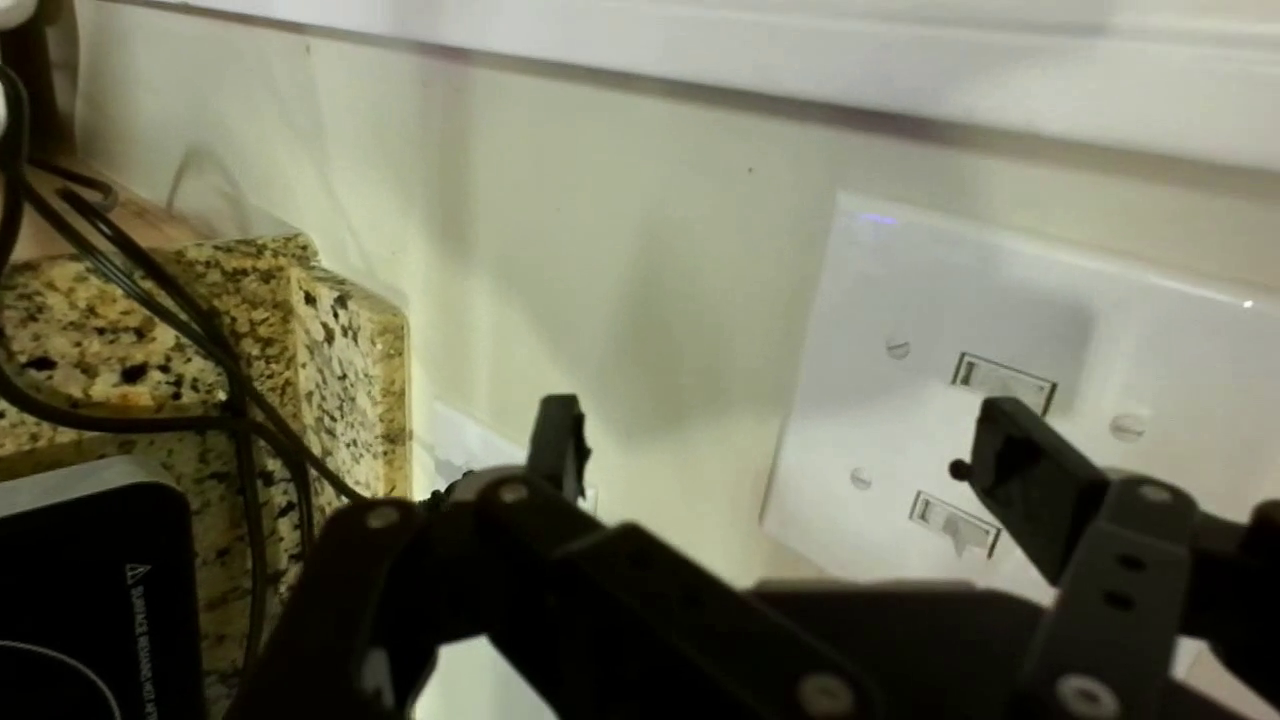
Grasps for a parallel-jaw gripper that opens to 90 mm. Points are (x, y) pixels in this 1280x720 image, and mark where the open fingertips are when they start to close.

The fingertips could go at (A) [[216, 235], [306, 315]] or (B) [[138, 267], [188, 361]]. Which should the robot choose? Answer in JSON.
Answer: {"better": "B", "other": "misses"}

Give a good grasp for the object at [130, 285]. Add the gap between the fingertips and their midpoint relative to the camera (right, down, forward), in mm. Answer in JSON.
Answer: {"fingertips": [[120, 318], [165, 278]], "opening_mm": 28, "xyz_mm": [-255, -33, 374]}

